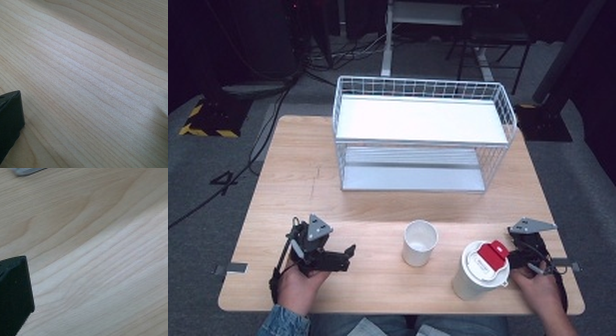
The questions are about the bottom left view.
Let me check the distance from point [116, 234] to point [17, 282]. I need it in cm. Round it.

12 cm

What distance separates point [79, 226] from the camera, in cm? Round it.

20 cm

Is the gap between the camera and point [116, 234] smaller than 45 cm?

yes

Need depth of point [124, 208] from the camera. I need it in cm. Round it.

20 cm

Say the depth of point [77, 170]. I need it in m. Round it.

0.23 m

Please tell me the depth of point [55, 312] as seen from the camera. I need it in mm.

160 mm

